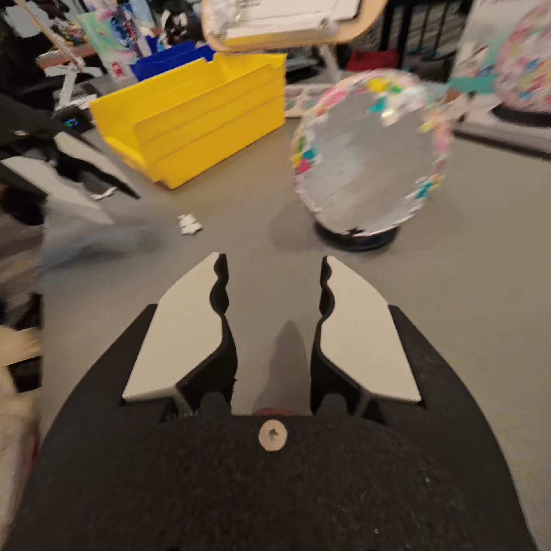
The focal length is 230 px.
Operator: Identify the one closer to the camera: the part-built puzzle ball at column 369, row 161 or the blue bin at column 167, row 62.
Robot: Going with the part-built puzzle ball.
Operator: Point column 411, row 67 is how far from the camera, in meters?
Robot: It's about 2.429 m away.
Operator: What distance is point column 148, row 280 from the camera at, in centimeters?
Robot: 26.4 cm.
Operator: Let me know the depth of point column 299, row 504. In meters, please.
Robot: It's 0.040 m away.
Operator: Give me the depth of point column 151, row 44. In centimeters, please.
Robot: About 119.4 cm from the camera.
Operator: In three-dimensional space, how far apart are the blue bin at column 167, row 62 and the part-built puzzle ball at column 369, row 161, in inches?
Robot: About 30.5 in, straight-line.
